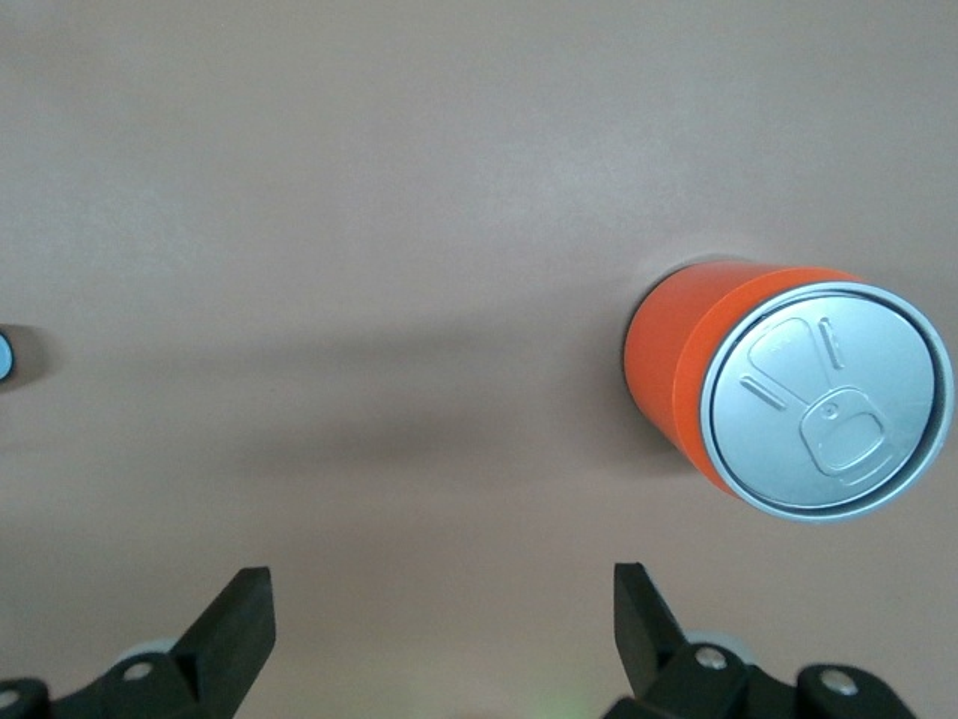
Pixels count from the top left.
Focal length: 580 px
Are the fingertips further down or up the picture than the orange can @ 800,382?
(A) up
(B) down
B

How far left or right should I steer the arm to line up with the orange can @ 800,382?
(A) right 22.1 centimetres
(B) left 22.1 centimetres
A

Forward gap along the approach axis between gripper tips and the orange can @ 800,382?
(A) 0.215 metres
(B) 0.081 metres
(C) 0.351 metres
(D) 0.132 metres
A

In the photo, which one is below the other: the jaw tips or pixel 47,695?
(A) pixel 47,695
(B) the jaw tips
A

